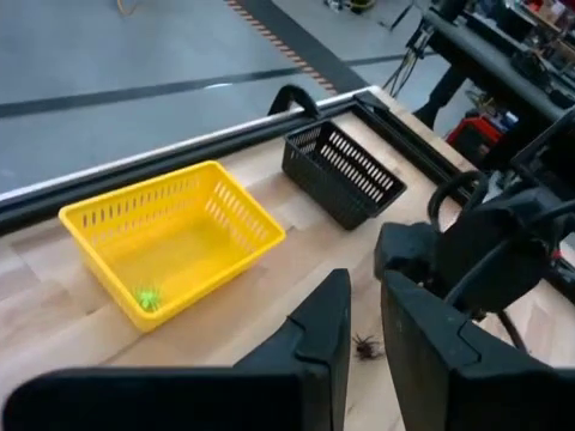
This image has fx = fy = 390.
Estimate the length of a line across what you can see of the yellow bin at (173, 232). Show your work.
Real size ~ 11.3 cm
Edge pixels: (142, 182), (213, 290)
Apparent size = sqrt((213 - 142)**2 + (290 - 182)**2) = 129 px
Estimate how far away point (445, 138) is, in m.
2.926
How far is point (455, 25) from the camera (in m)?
0.969
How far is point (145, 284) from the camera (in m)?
0.337
